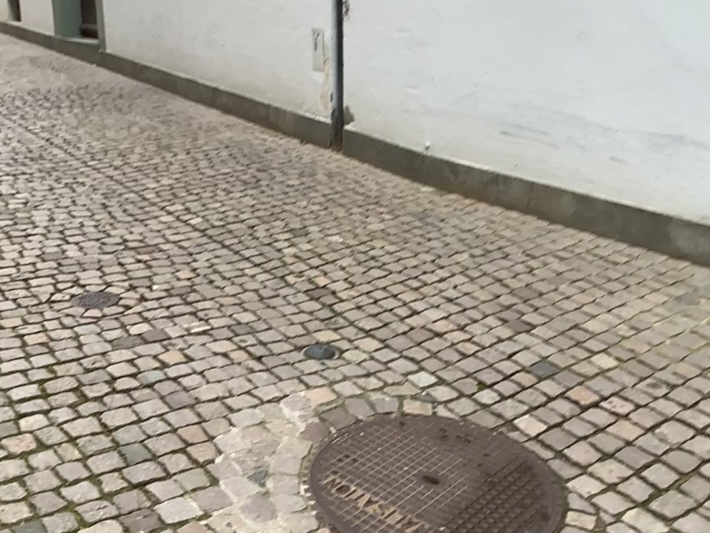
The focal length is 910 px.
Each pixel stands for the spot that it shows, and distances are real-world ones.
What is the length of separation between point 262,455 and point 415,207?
95.8 inches

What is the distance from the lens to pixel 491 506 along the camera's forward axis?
8.32ft

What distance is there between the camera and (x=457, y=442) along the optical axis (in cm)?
285

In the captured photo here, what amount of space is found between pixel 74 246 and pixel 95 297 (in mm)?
679

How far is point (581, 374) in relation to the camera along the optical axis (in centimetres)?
322

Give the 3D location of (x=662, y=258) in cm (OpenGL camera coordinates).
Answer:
(139, 4, -414)

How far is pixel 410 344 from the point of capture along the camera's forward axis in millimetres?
3453

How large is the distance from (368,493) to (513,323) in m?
1.26

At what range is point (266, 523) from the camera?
2.40m

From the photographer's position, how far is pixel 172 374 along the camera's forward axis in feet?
10.3

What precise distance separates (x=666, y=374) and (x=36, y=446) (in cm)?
208

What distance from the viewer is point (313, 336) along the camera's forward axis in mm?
3503

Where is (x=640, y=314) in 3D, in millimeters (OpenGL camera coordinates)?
(1129, -188, -3625)

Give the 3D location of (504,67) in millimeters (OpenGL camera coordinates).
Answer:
(785, 1044, -4720)

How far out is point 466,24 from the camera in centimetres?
486

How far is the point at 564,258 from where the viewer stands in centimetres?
419
